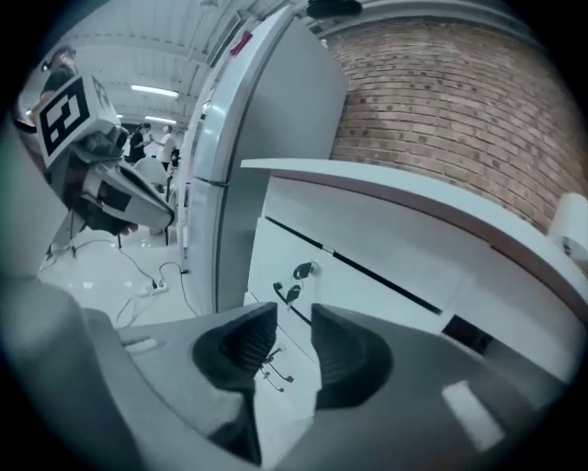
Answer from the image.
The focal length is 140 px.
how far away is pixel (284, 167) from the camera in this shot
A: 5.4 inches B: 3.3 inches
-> A
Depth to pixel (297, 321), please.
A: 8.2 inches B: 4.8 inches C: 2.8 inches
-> A
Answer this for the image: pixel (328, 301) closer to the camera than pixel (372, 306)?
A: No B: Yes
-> A
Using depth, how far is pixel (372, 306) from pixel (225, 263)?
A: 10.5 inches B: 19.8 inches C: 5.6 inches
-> B
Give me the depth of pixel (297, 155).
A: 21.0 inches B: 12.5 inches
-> A
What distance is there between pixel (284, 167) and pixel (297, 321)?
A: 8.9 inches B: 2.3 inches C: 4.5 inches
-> A
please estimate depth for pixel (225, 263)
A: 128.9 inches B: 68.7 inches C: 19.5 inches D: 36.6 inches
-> C
